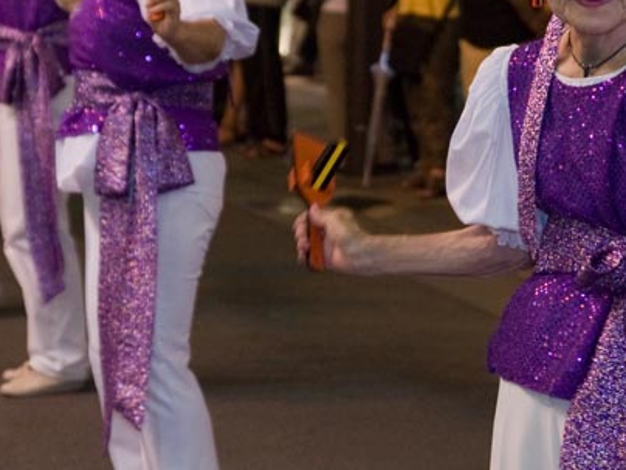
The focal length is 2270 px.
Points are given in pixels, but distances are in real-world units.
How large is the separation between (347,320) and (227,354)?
0.90m

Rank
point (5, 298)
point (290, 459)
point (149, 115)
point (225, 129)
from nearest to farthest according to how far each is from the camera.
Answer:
point (149, 115)
point (290, 459)
point (5, 298)
point (225, 129)

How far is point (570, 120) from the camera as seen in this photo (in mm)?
3529

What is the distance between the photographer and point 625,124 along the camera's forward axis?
3473 millimetres

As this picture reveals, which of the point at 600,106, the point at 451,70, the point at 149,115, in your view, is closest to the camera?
the point at 600,106

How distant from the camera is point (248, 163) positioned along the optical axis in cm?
1518

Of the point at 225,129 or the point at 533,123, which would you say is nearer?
the point at 533,123

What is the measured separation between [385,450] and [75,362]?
1.45 meters

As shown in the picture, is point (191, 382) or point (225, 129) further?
point (225, 129)

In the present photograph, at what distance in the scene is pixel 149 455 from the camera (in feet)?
19.0

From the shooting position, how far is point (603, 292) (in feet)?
11.7

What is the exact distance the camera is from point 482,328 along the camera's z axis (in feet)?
31.4

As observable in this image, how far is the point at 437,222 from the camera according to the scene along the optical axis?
12.2 m

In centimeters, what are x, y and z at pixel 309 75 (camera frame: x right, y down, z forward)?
(-4, -145, 2067)

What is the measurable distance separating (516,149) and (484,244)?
0.55 ft

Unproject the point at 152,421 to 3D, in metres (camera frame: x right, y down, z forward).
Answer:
(-0.41, 0.47, 5.79)

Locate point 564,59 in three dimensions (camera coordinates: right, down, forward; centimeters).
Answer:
(40, -28, 362)

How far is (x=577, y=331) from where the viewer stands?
11.7ft

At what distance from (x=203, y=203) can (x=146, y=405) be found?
54cm

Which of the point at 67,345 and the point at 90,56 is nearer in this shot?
the point at 90,56

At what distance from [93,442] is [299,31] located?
13.8 meters

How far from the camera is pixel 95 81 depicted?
235 inches

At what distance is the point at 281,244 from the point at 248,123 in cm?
396
